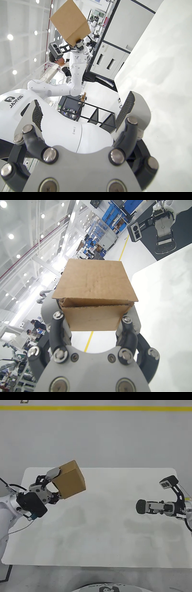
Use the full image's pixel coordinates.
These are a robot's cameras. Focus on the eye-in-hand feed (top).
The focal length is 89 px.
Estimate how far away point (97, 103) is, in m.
3.631
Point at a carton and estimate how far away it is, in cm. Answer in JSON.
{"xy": [71, 24], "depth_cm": 23.8}
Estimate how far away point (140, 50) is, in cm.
52.5
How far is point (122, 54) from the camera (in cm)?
87.0
